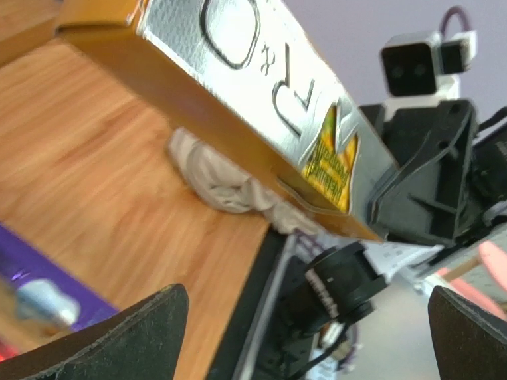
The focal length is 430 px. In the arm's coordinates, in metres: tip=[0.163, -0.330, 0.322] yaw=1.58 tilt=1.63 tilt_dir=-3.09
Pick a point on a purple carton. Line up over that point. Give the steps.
Purple carton: pixel (54, 301)
Where the gripper would land: below the picture
Gap right in the picture ≈ -0.067 m
Gap up in the picture ≈ 0.121 m
Picture right, in the arm's axes = (cos(yaw), sin(yaw)) = (cos(1.58), sin(1.58)) = (-0.009, 1.000)
Picture up, in the arm's axes = (-sin(yaw), cos(yaw)) = (-1.000, -0.009)
Move = gap right * picture right + gap up * picture up = -0.067 * (-0.009, 1.000) + 0.121 * (-1.000, -0.009) = (-0.120, -0.068) m
New position = tip + move = (0.163, -0.330) + (-0.120, -0.068) = (0.043, -0.398) m
Length of the move = sqrt((-0.120)^2 + (-0.068)^2) = 0.138 m
Lined up before moving (within 0.02 m)? 0.138 >= 0.02, so no
